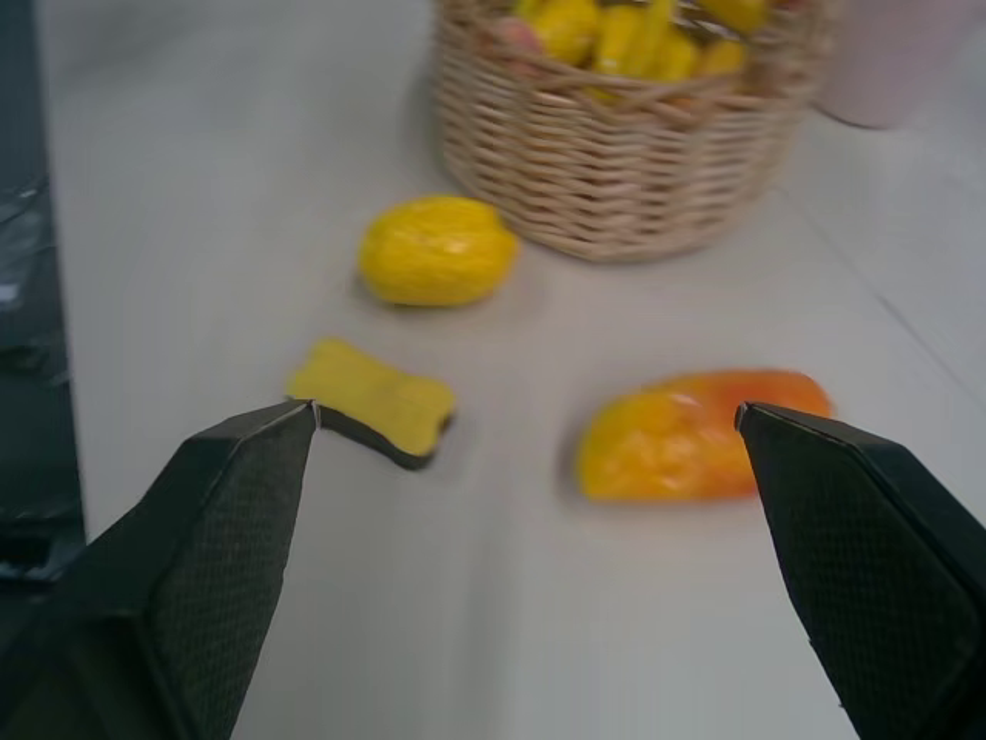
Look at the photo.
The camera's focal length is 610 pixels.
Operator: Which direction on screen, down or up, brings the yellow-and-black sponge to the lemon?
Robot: up
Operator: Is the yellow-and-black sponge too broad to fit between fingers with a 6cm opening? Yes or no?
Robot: No.
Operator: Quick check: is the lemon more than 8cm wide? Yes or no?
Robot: No.
